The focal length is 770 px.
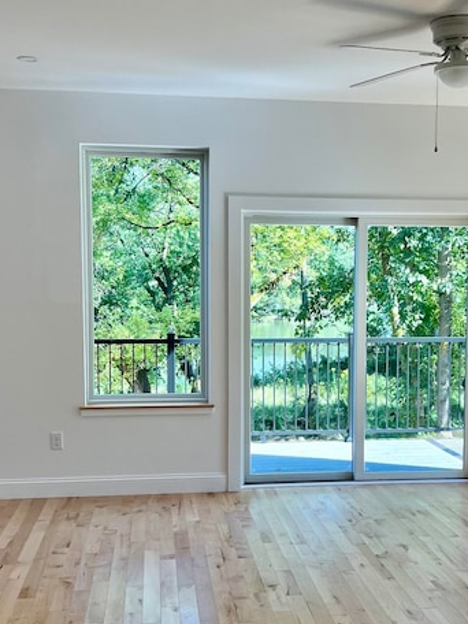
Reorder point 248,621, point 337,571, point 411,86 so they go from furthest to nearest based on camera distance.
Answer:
point 411,86 → point 337,571 → point 248,621

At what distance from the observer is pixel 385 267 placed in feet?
17.8

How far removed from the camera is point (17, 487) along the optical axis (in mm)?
5158

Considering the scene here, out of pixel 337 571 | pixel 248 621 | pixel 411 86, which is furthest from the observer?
pixel 411 86

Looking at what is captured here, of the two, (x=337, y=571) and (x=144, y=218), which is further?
(x=144, y=218)

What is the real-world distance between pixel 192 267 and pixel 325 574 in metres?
2.40

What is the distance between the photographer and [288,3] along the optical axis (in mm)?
3362

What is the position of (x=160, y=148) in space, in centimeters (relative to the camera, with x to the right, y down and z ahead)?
(-48, -109, 526)

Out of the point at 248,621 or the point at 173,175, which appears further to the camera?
the point at 173,175

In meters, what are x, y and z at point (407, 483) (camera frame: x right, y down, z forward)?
(1.25, 1.24, 5.41)

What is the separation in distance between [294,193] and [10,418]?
2414 mm

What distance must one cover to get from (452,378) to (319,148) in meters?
1.90

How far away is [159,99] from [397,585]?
3.38 m

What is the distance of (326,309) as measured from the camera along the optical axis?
5399mm

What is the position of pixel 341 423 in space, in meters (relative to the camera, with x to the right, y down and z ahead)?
(0.78, 0.81, 5.46)

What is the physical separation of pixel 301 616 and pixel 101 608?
0.88 metres

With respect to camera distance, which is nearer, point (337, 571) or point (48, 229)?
point (337, 571)

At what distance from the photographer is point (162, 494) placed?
17.1ft

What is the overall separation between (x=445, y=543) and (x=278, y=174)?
2.62 m

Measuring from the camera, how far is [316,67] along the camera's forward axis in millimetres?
4379

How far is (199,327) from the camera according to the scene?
17.6 feet

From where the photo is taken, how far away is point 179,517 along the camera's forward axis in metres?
4.67

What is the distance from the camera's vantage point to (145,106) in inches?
204
